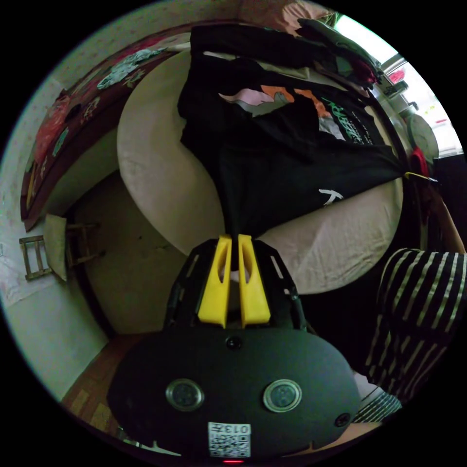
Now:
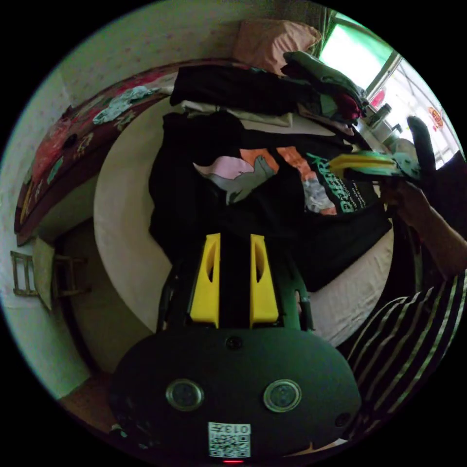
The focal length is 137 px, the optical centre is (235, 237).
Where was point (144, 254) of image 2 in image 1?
[174, 164]
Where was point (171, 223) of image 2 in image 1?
[202, 135]
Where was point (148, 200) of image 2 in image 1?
[176, 122]
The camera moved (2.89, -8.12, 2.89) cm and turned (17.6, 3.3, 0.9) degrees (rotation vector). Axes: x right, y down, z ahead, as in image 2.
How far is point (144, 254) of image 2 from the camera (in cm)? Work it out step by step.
Match in image 1: (174, 164)
Lens distortion: too large to triangulate
Estimated depth ≈ 18.8 cm
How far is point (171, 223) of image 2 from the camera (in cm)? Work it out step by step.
Match in image 1: (202, 135)
Lens distortion: too large to triangulate
Estimated depth ≈ 19.4 cm
